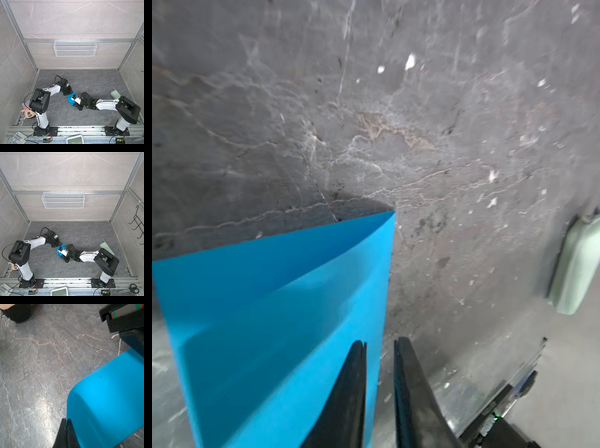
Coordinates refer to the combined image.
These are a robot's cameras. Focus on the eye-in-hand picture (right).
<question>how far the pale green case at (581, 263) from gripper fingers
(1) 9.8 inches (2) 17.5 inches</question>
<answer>(2) 17.5 inches</answer>
